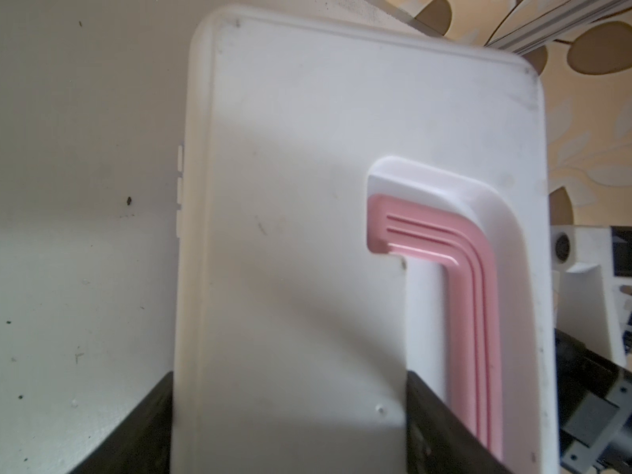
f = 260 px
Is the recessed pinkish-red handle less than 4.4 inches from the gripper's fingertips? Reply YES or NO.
YES
